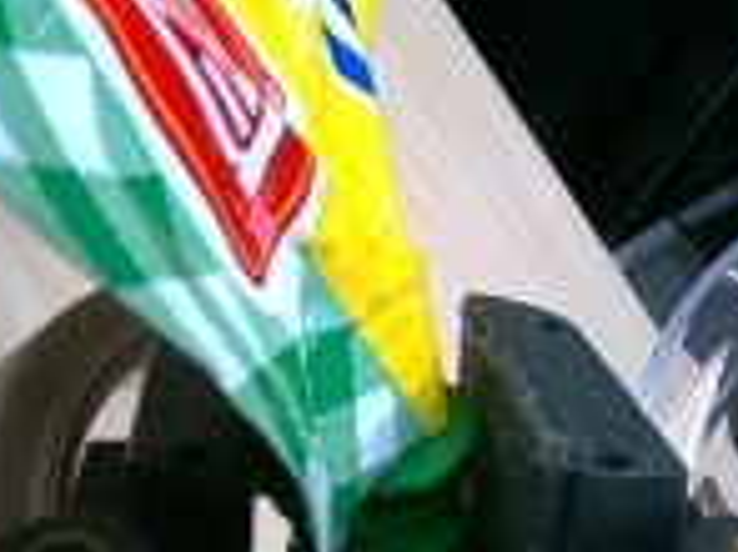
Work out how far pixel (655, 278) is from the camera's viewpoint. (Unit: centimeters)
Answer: approximately 177.2 cm
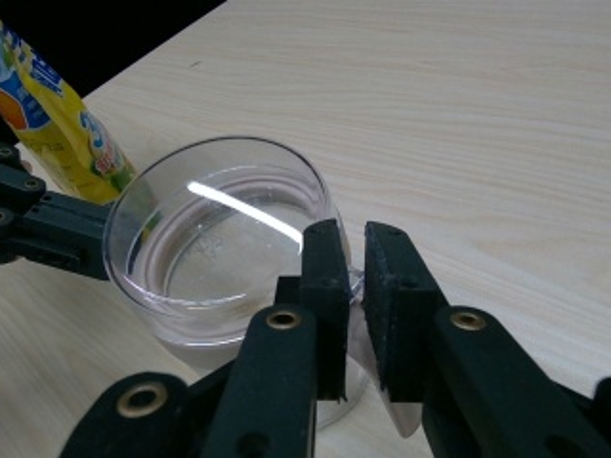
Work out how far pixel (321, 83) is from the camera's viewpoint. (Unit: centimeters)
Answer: approximately 40.3 cm
